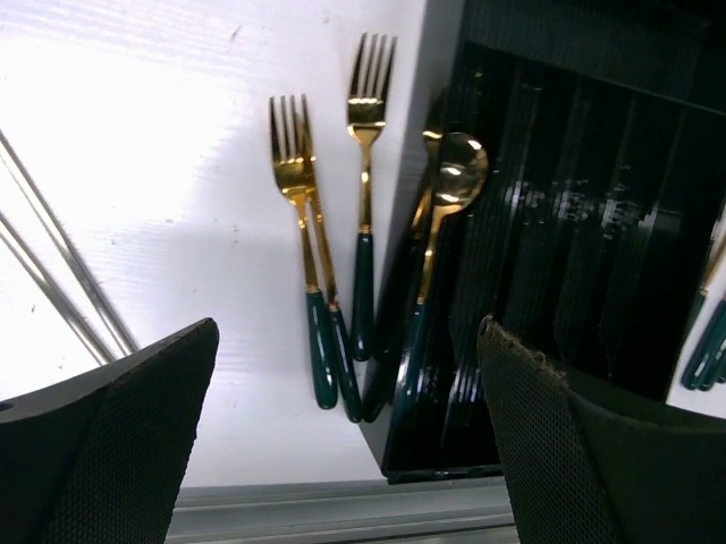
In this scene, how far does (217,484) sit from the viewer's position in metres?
0.287

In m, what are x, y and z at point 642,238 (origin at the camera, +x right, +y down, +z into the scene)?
(0.209, -0.028, 0.330)

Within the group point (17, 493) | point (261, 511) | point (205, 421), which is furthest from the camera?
point (261, 511)

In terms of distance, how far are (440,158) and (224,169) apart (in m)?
0.117

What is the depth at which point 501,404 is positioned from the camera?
0.391ft

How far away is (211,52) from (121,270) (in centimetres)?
12.5

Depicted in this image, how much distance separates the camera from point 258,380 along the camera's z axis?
0.279 meters

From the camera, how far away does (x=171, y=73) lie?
0.226 metres

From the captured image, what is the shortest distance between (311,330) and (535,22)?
0.234 metres

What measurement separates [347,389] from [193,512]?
0.425 feet

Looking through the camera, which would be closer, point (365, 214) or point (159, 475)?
point (159, 475)

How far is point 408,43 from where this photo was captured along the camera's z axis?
258mm

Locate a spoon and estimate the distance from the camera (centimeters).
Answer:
[459, 170], 24.1 centimeters

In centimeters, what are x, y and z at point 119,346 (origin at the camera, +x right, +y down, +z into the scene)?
(-13.7, 3.9, 24.8)

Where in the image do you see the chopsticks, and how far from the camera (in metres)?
(66, 252), 0.230 metres

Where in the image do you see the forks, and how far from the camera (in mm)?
(364, 113), 257 mm

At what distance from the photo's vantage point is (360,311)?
0.914 feet

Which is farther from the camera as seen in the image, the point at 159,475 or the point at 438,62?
the point at 438,62

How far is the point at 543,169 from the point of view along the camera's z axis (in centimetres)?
29.3

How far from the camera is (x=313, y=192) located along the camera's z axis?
0.257 metres
